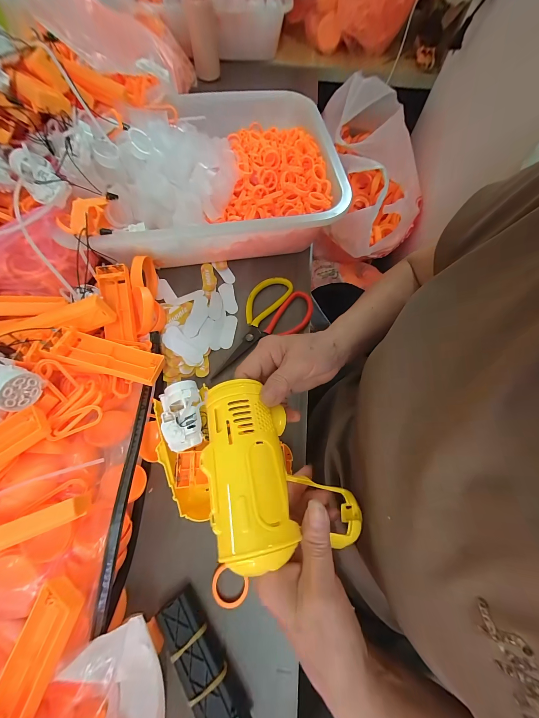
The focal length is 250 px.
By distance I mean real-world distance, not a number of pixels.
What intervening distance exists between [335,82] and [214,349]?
78.6 cm

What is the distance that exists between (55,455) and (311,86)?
0.930 metres

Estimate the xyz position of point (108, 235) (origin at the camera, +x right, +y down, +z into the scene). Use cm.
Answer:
(-18.8, -14.5, 29.6)

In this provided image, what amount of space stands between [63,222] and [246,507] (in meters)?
0.373

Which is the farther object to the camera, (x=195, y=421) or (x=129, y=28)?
(x=129, y=28)

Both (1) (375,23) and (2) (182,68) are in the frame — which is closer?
(2) (182,68)

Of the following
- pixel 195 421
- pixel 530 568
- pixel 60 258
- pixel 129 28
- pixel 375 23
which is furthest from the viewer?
pixel 375 23

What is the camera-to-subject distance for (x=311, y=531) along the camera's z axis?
0.574 ft

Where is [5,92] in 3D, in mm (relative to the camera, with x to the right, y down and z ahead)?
(-292, -294, 279)

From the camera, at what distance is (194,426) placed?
0.265 metres

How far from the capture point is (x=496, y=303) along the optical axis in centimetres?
15.8

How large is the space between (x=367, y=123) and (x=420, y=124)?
161mm

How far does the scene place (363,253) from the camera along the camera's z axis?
22.83 inches

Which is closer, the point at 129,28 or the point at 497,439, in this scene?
the point at 497,439

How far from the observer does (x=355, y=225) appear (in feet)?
1.742

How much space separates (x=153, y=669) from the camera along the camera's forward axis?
21.4cm

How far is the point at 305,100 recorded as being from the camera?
15.63 inches

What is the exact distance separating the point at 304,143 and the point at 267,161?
0.200 ft

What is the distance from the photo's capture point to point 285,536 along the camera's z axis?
160 mm

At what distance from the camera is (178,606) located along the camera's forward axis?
0.225 metres

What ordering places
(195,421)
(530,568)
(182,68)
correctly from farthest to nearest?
(182,68) → (195,421) → (530,568)

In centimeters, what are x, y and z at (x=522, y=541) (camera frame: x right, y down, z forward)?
(11.8, 8.5, 11.8)

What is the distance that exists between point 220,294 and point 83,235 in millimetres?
168
